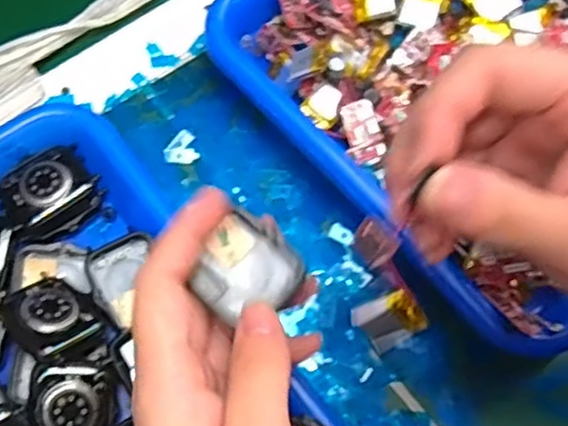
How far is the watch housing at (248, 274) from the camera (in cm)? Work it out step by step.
Endpoints: (211, 233), (294, 305)
True span ≈ 4.2 cm
Span in pixels = √((294 − 211)² + (305 − 233)²) = 110 px
Focal length ≈ 680 px
Distance from the camera = focal length × true span ÷ span in pixels = 680 × 4.2 ÷ 110 = 26.0 cm
